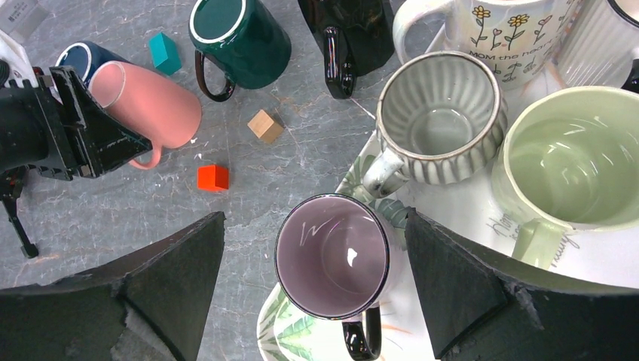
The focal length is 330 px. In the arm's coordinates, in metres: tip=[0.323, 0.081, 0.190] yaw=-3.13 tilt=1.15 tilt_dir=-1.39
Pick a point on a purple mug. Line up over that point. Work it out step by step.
Purple mug: at (331, 256)
Going straight down, the gripper lands at: (380, 239)
Offset right in the picture ≈ -0.044 m
Offset up in the picture ≈ -0.015 m
Picture right, in the arm's axes = (cos(yaw), sin(yaw)) = (cos(-3.13), sin(-3.13)) = (-1.000, -0.012)
Picture up, in the arm's axes = (-sin(yaw), cos(yaw)) = (0.012, -1.000)
Move = offset right × picture right + offset up × picture up = -0.044 × (-1.000, -0.012) + (-0.015) × (0.012, -1.000) = (0.044, 0.016) m
Target = tip + move = (0.323, 0.081) + (0.044, 0.016) = (0.367, 0.097) m
Distance to move = √(0.044² + 0.016²) = 0.047 m
Lined up to begin with (within 0.02 m)? 0.047 ≥ 0.02, so no
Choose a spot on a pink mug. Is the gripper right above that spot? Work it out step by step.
Pink mug: at (154, 105)
Going straight down, the gripper lands at: (380, 239)
Offset right in the picture ≈ -0.221 m
Offset up in the picture ≈ 0.141 m
Picture right, in the arm's axes = (cos(yaw), sin(yaw)) = (cos(-3.13), sin(-3.13)) = (-1.000, -0.012)
Picture up, in the arm's axes = (-sin(yaw), cos(yaw)) = (0.012, -1.000)
Move = offset right × picture right + offset up × picture up = -0.221 × (-1.000, -0.012) + 0.141 × (0.012, -1.000) = (0.223, -0.138) m
Target = tip + move = (0.323, 0.081) + (0.223, -0.138) = (0.546, -0.057) m
Distance to move = √(0.223² + (-0.138)²) = 0.262 m
Lined up (within 0.02 m)? 0.262 ≥ 0.02, so no
